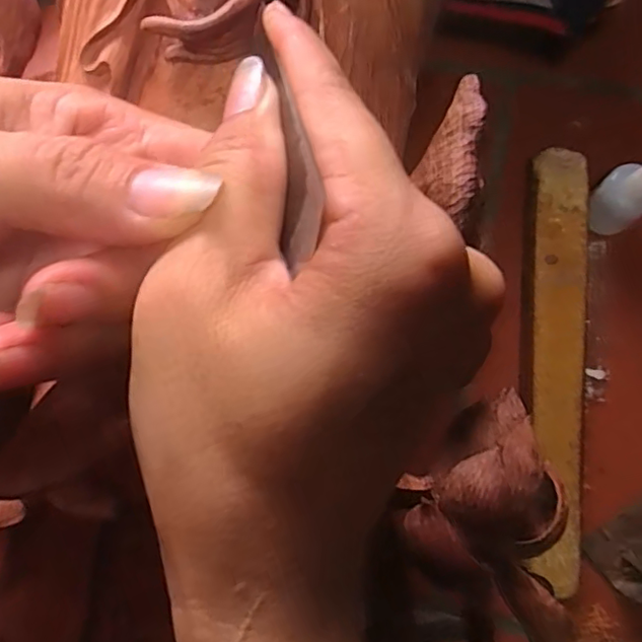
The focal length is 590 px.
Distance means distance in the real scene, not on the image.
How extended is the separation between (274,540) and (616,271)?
0.411 metres

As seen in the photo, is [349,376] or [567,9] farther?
[567,9]

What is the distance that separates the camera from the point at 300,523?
0.105 metres

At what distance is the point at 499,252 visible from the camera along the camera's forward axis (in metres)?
0.433

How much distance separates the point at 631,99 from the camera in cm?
44.6

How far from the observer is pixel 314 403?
9.8 cm

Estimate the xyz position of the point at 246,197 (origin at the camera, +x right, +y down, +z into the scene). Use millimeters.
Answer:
(-14, -24, 115)

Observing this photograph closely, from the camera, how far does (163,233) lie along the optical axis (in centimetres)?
11.4

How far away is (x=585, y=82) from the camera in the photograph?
455 millimetres

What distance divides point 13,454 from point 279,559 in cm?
11.2

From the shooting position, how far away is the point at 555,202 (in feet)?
1.375

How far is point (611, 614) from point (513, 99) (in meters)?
0.373

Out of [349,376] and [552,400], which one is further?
[552,400]

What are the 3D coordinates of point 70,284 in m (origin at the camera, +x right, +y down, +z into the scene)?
(-0.048, -0.007, 0.113)

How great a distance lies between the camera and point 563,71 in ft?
1.503

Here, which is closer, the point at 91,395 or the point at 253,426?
the point at 253,426

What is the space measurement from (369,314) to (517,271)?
0.354 m

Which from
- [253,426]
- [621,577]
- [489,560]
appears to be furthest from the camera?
[621,577]

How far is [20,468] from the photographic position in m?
0.176

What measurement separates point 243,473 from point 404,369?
33 millimetres

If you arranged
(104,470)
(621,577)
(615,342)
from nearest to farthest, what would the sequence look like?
(104,470)
(621,577)
(615,342)

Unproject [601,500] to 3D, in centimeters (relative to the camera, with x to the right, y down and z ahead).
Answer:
(19.0, 12.2, 40.0)

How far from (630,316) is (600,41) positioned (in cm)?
21.4
